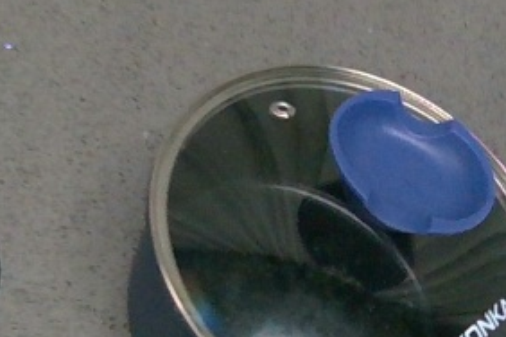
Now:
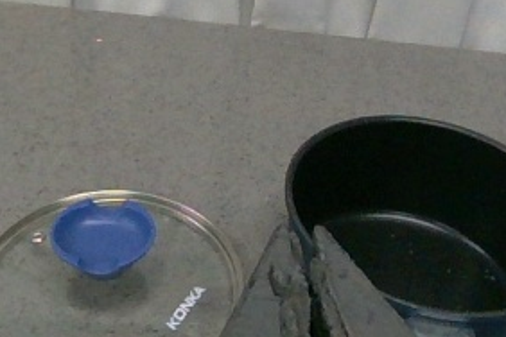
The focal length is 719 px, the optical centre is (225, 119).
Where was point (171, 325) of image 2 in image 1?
out of view
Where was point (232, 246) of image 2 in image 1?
[80, 203]
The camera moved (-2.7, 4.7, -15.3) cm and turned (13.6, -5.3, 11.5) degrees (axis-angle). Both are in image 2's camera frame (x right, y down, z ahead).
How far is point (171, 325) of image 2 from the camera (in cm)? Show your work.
Match in image 1: out of view, so can't triangulate
Depth by eye: about 42.0 cm
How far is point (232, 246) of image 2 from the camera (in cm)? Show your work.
Match in image 1: (80, 203)
Lens distortion: small
With the camera's turn undone = (80, 203) rotated by (-13.6, 5.3, -11.5) degrees = (179, 404)
Parallax in y = 404 - 246 = 158 px
Pixels from centre = 404 - 119 = 285 px
Depth = (focal length * move down - pixels from centre * move ahead) / parallax = (719 * 4.7 - 285 * (-15.3)) / 158 = (3379.3 - (-4360.5)) / 158 = 7739.8 / 158 = 49.0 cm
